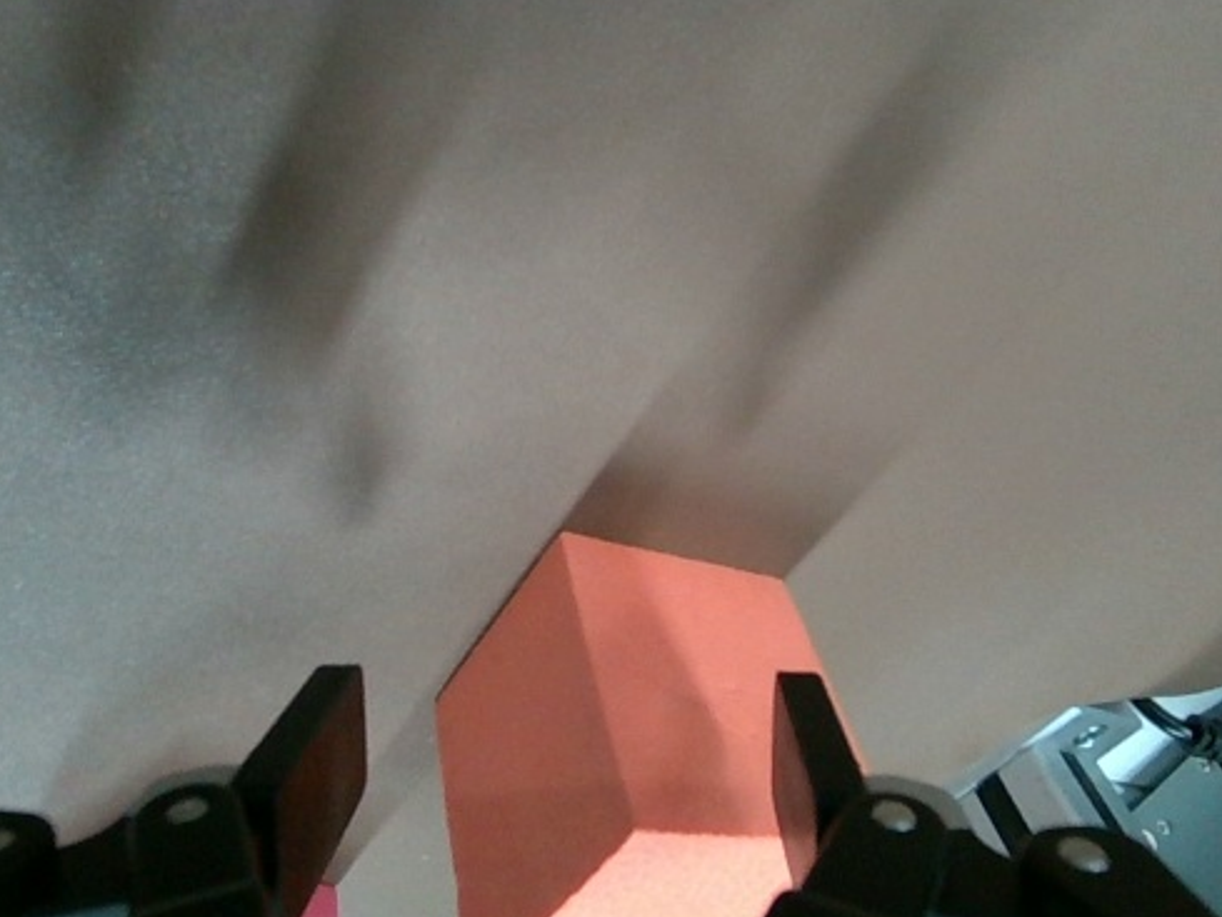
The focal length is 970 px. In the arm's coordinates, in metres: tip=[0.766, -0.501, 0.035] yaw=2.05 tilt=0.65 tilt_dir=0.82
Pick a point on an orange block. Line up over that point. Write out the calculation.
Orange block: at (608, 708)
Spot straight below the gripper: (569, 741)
Gap right in the image ≈ 0.008 m
Gap up in the image ≈ 0.006 m
Image right, in the arm's axes = (cos(yaw), sin(yaw)) = (cos(2.05), sin(2.05)) = (-0.461, 0.887)
Image up, in the arm's axes = (-sin(yaw), cos(yaw)) = (-0.887, -0.461)
Move = gap right × image right + gap up × image up = 0.008 × (-0.461, 0.887) + 0.006 × (-0.887, -0.461) = (-0.009, 0.004) m
Target = tip + move = (0.766, -0.501) + (-0.009, 0.004) = (0.757, -0.497) m
Length of the move = √((-0.009)² + 0.004²) = 0.010 m
Already lined up (within 0.02 m)? 0.010 < 0.02, so yes
